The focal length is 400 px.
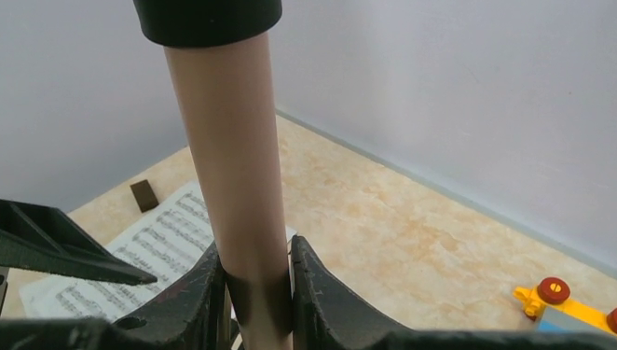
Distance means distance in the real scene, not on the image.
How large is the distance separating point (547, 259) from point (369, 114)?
1.115 ft

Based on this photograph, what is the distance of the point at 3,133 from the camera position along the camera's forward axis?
538 millimetres

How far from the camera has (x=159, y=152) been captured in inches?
30.13

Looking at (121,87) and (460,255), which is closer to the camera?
(460,255)

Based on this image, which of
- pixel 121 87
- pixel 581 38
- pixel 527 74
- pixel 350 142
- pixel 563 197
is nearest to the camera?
pixel 581 38

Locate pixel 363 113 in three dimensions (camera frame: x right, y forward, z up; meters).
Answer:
(0.093, 0.712, 0.105)

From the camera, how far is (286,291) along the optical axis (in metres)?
0.119

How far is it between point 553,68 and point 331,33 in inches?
12.85

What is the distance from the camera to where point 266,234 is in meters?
0.100

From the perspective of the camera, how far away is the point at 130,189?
64.5cm

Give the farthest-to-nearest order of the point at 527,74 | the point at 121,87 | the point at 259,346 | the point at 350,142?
the point at 350,142 → the point at 121,87 → the point at 527,74 → the point at 259,346

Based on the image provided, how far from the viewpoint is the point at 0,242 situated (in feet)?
0.474

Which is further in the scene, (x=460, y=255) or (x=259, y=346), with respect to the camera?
(x=460, y=255)

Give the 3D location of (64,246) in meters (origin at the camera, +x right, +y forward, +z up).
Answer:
(-0.113, 0.176, -0.033)

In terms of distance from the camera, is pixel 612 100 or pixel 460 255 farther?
pixel 460 255

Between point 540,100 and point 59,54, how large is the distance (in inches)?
25.41

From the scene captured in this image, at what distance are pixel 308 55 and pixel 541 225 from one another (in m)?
0.458

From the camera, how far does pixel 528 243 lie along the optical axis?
562 mm

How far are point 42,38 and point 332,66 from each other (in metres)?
0.443

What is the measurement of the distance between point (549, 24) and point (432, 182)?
0.272 m

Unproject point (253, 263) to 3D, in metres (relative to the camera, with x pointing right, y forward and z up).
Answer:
(-0.014, 0.104, -0.023)

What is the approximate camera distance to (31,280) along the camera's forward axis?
0.502m

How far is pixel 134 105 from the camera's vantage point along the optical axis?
2.243 feet
